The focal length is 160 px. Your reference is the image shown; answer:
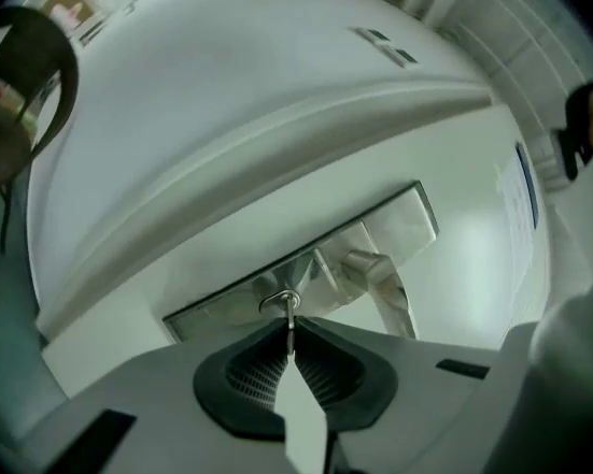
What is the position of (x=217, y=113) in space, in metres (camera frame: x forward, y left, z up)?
(0.207, 0.124, 0.200)

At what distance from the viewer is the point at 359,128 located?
0.189 meters

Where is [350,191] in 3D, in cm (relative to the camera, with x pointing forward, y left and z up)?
(15.2, -5.3, 4.4)

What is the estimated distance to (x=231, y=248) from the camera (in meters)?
0.138

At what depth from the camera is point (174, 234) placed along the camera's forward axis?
0.167m

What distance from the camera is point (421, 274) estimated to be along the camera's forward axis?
16.8 centimetres

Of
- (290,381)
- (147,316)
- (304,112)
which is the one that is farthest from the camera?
(304,112)

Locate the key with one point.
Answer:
(288, 309)

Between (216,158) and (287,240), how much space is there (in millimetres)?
145

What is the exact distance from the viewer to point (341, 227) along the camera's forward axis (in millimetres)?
147

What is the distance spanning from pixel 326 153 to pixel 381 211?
0.306 feet

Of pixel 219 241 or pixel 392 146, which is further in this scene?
pixel 392 146

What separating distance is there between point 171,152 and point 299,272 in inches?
10.27

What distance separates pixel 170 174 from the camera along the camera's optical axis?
0.183m

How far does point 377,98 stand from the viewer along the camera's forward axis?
0.204 m

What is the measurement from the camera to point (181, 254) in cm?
13.2

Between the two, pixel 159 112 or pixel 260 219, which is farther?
pixel 159 112

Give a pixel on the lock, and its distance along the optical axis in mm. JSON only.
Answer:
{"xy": [394, 221], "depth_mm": 151}

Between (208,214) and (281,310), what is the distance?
131 millimetres
